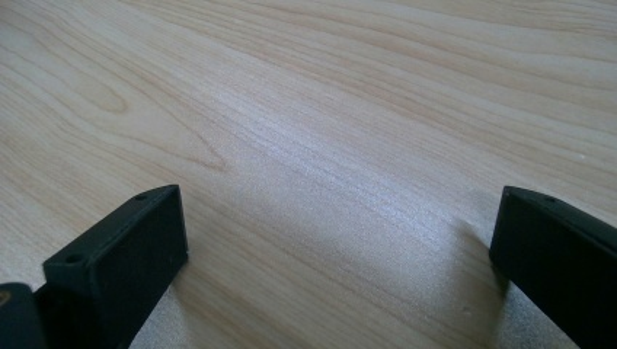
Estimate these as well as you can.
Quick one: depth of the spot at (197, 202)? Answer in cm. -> 10.4 centimetres.
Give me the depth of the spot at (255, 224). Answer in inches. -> 3.9 inches.
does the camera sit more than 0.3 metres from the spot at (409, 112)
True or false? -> False.
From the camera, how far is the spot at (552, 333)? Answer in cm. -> 8.5 centimetres.
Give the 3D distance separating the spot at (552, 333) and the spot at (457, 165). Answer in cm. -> 5.4 centimetres.
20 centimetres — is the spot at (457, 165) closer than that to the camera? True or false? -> True.
